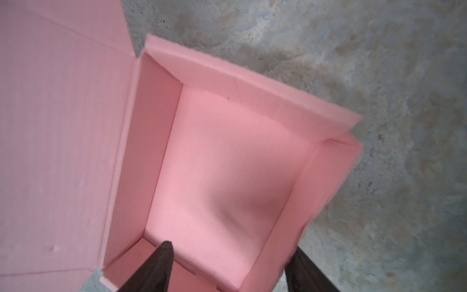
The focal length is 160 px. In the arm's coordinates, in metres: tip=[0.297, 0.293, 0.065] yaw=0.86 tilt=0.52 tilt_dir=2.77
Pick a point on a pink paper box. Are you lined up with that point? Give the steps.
Pink paper box: pixel (117, 126)
Going straight down, the gripper lands at: (232, 224)
Gap right in the image: about -0.059 m
Gap up in the image: about 0.068 m
Image right, in the arm's axes = (cos(yaw), sin(yaw)) = (cos(0.86), sin(0.86)) = (0.652, 0.758)
Image up, in the arm's axes = (-sin(yaw), cos(yaw)) = (-0.758, 0.652)
Move = gap right * image right + gap up * image up = -0.059 * (0.652, 0.758) + 0.068 * (-0.758, 0.652) = (-0.090, 0.000) m
New position = tip + move = (0.297, 0.293) + (-0.090, 0.000) = (0.207, 0.293) m
Distance to move = sqrt((-0.090)^2 + 0.000^2) = 0.090 m
Lined up (within 0.02 m)? 0.090 >= 0.02, so no
